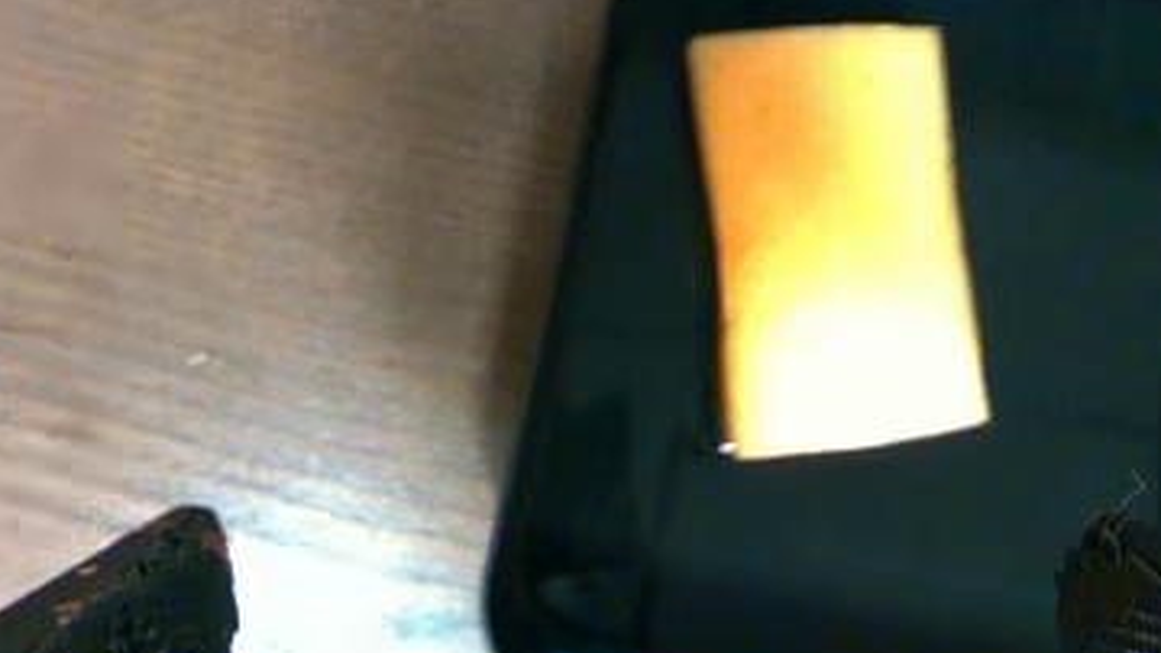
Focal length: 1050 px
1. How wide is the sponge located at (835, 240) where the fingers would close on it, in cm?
Approx. 5.7 cm.
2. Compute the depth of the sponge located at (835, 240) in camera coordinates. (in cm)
Approx. 23.1 cm.
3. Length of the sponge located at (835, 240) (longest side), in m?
Approx. 0.093 m.
